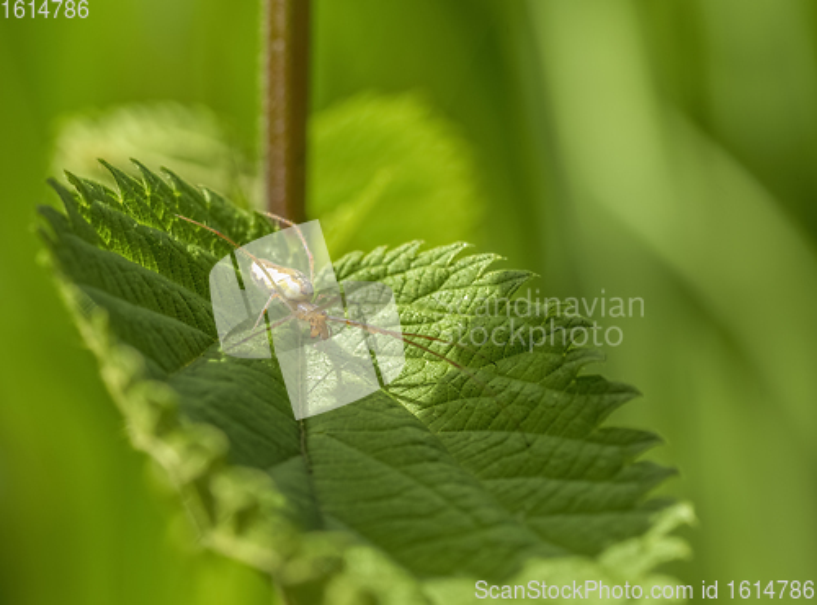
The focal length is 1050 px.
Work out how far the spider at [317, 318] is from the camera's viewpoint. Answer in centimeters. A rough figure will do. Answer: 7 cm.
